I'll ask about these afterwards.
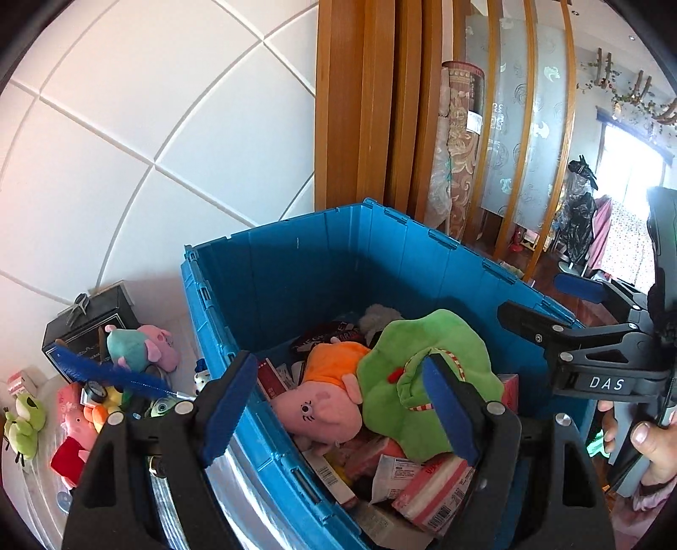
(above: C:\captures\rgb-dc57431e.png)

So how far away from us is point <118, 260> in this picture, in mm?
472
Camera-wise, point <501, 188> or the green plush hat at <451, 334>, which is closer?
green plush hat at <451, 334>
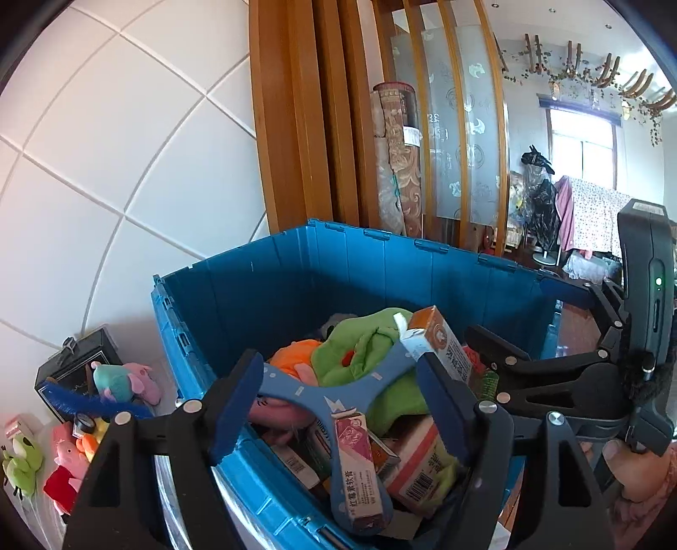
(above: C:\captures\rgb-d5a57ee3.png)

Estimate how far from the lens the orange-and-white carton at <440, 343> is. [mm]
246
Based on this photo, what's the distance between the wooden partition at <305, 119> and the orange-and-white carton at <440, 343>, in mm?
736
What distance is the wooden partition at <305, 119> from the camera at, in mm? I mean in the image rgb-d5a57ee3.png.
669
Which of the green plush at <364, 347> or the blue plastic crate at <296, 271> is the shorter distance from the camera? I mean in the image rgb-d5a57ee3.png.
green plush
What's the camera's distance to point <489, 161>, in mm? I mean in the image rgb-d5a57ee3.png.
1038
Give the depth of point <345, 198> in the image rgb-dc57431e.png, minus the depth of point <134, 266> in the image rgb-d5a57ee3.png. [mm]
200
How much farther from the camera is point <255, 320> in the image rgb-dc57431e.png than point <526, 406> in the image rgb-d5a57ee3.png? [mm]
431
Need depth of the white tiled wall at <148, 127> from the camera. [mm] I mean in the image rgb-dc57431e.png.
381
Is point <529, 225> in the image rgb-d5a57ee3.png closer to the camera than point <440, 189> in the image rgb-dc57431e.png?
no
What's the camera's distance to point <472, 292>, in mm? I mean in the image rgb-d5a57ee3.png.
371
